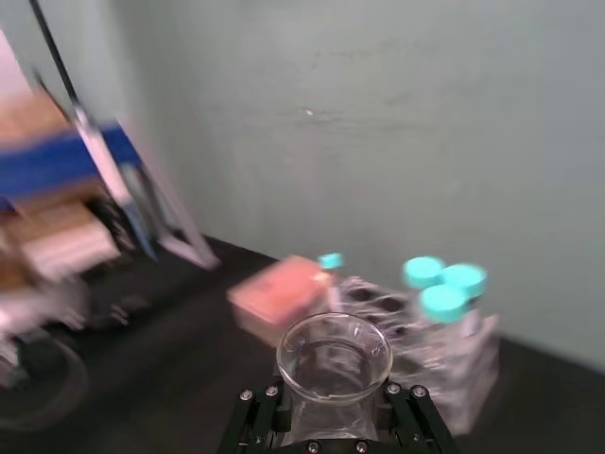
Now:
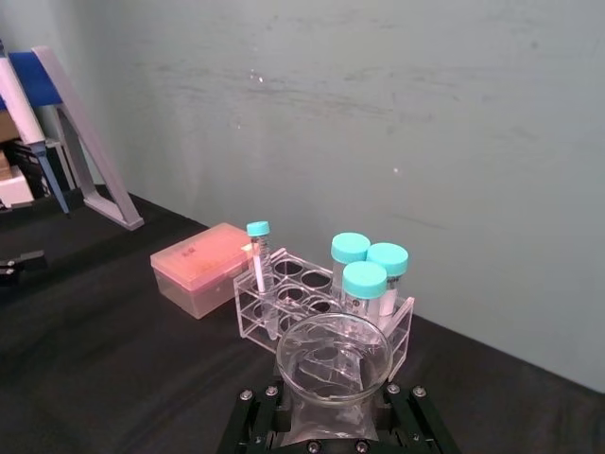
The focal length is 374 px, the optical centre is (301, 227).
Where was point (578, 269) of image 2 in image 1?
out of view
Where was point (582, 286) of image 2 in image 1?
out of view
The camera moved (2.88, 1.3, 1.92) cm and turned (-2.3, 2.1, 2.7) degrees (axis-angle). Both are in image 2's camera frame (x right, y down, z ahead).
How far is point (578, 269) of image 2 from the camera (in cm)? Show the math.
In image 1: out of view, so can't triangulate
Estimated depth ≈ 56.5 cm
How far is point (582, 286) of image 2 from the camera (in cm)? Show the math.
In image 1: out of view, so can't triangulate
Estimated depth ≈ 57.1 cm
